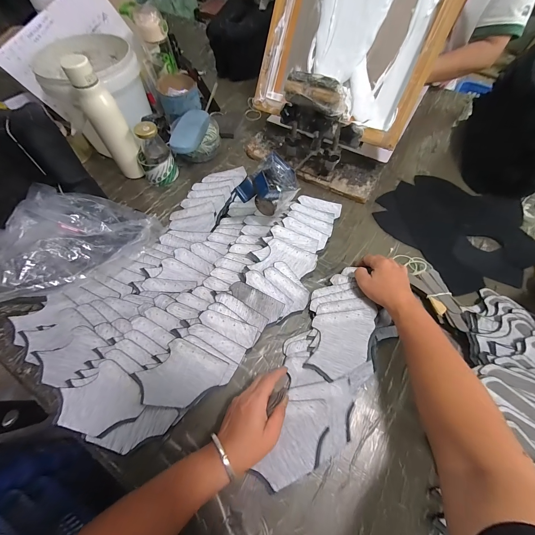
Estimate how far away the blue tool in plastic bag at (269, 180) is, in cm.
48.0
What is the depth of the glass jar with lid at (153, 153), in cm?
59.8
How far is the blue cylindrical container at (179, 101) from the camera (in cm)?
69.1
